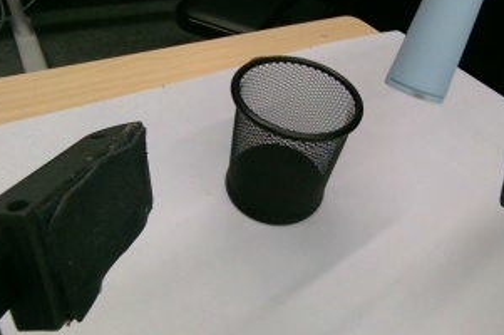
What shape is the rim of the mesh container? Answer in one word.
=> Round
From this photo, how wide is the object at (292, 139) (millimetres)? No need to be exact. Number only.
=> 75
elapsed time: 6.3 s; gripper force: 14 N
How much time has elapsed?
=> The elapsed time is 6.3 s.
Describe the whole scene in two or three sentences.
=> A black mesh holder stands on a white surface laid over a light wooden table. A dark gripper finger reaches in from the left, and a light blue cylindrical object enters from the top right. The background beyond the table is dark.
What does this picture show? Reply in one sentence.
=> It shows an empty-looking black mesh pen holder on a white-covered table, with part of a gripper and a pale blue object at the edges.
